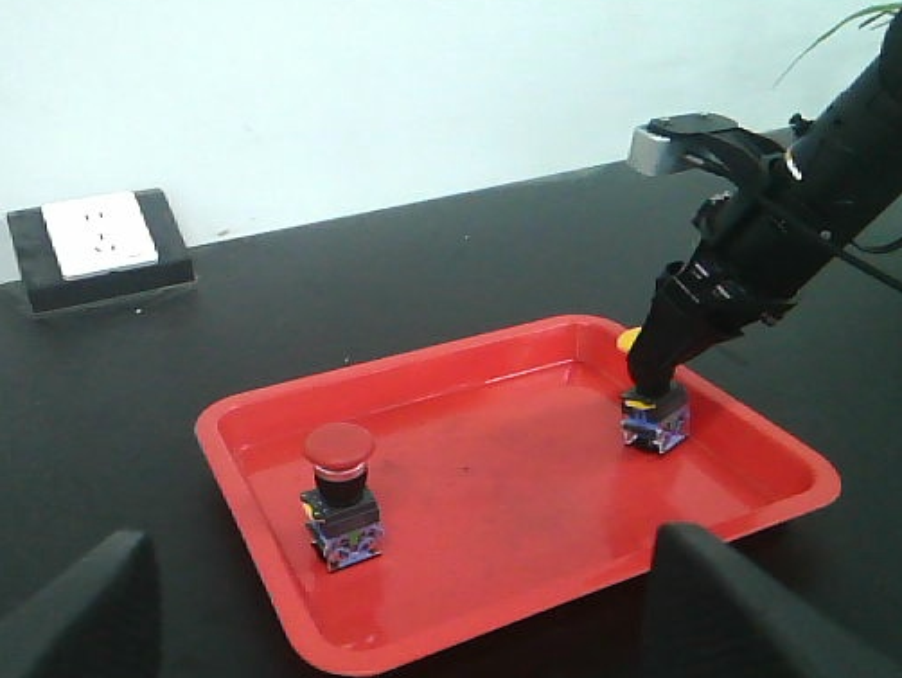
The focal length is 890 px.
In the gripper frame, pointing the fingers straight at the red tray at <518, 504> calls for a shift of 7.3 cm right and 20.6 cm down.
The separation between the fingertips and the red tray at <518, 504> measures 42.9 cm.
